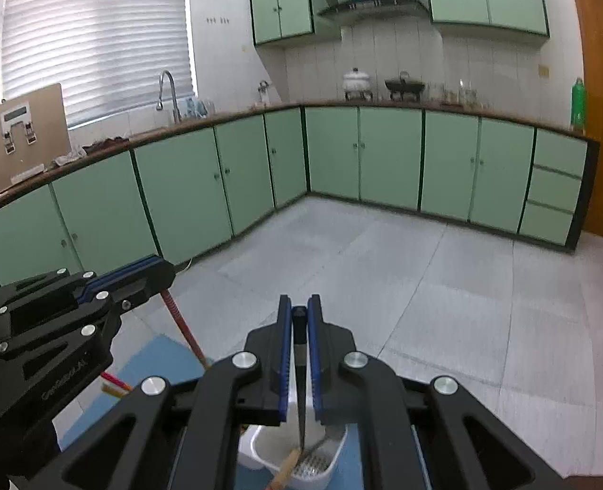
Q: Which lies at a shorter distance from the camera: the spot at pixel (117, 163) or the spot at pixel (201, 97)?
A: The spot at pixel (117, 163).
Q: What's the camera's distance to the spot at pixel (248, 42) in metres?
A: 2.03 meters.
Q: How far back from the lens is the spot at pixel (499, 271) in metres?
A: 1.30 meters.
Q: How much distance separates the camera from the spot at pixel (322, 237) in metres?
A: 1.78 meters.
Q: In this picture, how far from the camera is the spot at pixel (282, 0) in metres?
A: 1.71 meters.
